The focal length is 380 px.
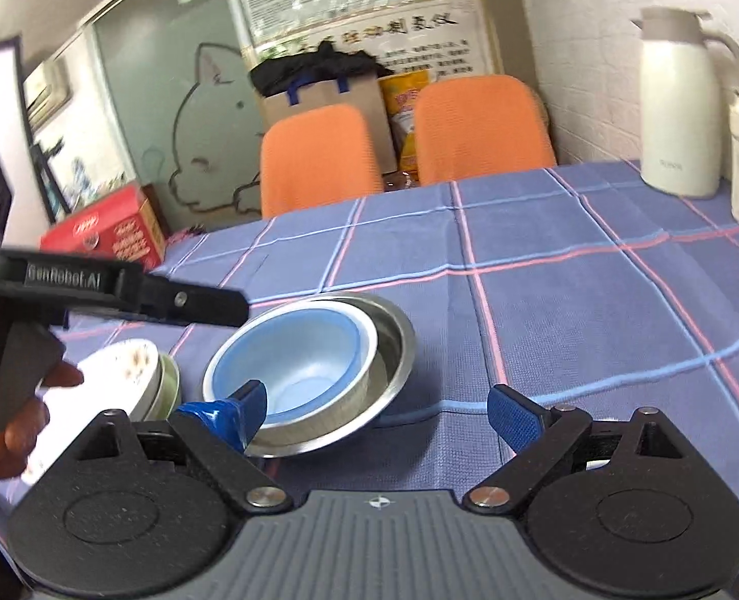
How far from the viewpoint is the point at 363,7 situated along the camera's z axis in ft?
3.619

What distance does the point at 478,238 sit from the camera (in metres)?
0.394

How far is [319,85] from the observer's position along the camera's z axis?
113.5cm

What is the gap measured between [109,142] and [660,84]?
7.181 ft

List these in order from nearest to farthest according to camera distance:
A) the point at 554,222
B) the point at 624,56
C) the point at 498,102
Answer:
the point at 554,222 → the point at 624,56 → the point at 498,102

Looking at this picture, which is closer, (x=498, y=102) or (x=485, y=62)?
(x=498, y=102)

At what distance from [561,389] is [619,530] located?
0.186 m

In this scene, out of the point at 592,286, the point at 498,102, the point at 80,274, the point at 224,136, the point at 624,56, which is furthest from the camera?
the point at 224,136

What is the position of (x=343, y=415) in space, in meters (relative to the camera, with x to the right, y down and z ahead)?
(-0.012, 0.052, 0.166)

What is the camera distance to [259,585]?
0.121ft

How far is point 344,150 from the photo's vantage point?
3.122 ft

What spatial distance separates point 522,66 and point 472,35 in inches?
8.76

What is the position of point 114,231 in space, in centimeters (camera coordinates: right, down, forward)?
(-44.5, -11.7, 54.9)

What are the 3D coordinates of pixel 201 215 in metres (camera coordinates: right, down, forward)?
(-0.825, -0.410, 1.712)

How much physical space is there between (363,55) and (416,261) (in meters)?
1.172

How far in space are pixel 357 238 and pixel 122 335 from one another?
33.5 cm

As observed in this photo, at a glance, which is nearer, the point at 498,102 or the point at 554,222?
the point at 554,222

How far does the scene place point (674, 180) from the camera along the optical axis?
1.174ft

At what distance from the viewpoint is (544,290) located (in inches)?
11.54

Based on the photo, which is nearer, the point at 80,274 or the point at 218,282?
the point at 80,274

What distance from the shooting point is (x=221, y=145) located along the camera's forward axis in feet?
4.967

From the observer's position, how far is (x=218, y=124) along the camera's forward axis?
1.457 m

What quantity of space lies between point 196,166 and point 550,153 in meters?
1.486
